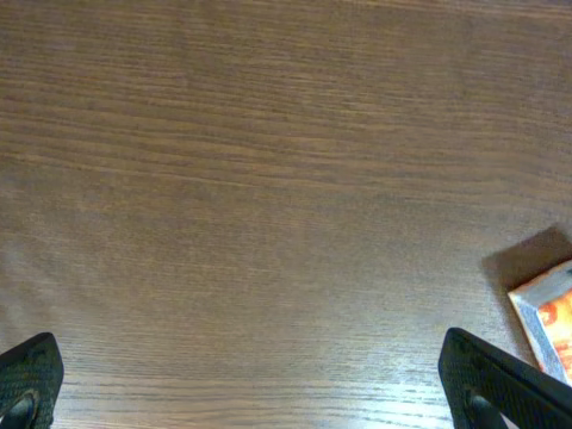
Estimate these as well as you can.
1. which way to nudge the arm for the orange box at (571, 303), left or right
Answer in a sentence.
To grasp the orange box at (571, 303), the jaws have to slide right.
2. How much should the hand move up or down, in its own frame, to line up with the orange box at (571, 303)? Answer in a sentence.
In the tool frame, the vertical correction needed to align with the orange box at (571, 303) is 6.8 cm down.
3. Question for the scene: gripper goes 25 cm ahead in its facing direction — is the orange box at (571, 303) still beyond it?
No
